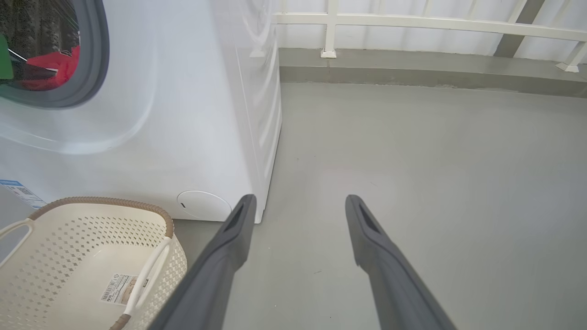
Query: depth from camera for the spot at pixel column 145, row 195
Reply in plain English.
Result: The spot at pixel column 145, row 195 sits about 427 millimeters away.
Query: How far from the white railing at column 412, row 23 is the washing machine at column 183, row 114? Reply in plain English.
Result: 982 millimeters or so.
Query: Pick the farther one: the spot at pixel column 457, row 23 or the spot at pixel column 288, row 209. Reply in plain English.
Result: My answer is the spot at pixel column 457, row 23.
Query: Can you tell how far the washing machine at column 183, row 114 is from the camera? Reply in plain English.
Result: The depth is 283 millimeters.
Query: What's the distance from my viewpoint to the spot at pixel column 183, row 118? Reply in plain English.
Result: Its depth is about 286 millimeters.
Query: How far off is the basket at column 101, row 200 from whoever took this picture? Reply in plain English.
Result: It's about 386 millimeters away.
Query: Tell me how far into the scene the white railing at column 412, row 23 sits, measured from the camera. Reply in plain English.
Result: About 864 millimeters from the camera.
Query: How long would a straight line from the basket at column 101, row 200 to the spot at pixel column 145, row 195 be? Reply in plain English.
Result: Around 68 millimeters, point to point.
